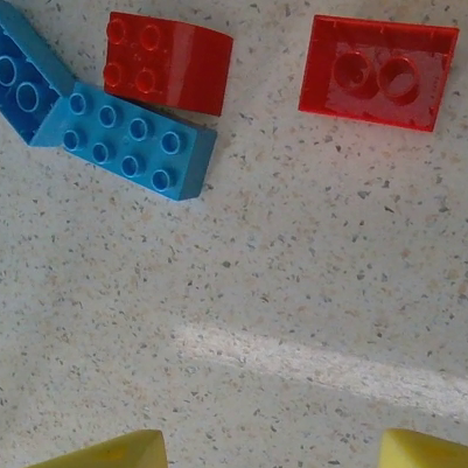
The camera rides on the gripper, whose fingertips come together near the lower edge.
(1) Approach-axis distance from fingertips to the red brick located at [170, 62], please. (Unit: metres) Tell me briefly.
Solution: 0.131 m forward.
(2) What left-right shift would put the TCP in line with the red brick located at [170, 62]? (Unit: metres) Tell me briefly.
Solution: For the red brick located at [170, 62]: 0.039 m left.
